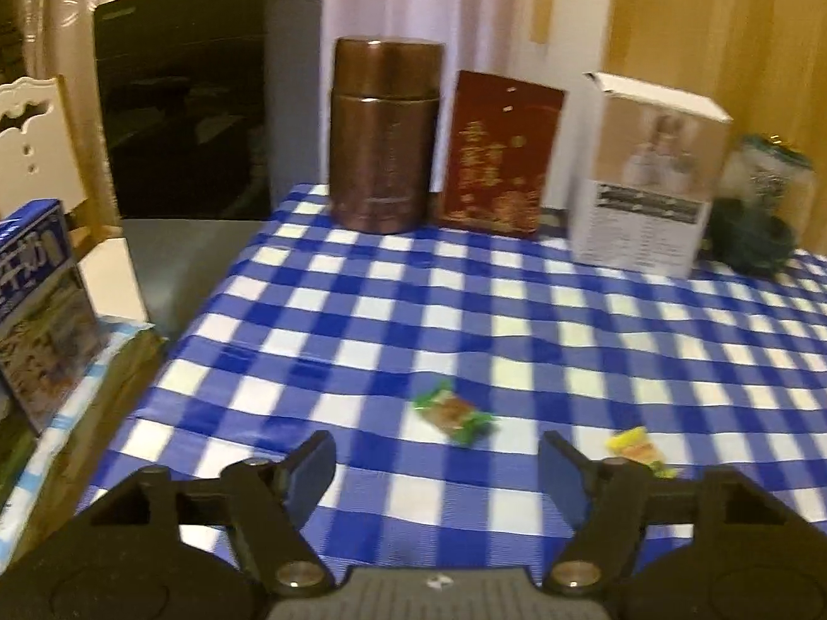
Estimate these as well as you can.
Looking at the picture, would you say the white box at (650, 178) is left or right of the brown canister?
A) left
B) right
B
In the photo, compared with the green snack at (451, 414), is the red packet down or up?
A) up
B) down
A
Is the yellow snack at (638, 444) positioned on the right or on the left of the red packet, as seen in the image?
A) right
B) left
A
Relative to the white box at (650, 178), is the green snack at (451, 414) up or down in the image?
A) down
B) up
A
